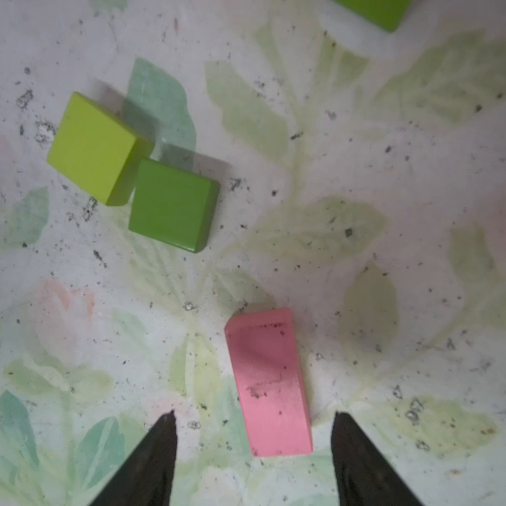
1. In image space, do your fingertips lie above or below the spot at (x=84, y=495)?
above
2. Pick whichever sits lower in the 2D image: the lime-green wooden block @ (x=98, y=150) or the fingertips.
the fingertips
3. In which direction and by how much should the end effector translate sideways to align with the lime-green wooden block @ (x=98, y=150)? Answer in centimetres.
left 6.1 cm
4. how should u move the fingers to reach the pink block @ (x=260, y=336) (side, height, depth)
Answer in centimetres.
right 0.4 cm, up 1.0 cm and forward 3.2 cm
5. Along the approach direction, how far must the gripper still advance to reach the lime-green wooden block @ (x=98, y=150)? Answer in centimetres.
about 5.9 cm
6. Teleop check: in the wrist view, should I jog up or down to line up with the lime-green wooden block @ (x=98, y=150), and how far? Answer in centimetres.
up 7.6 cm
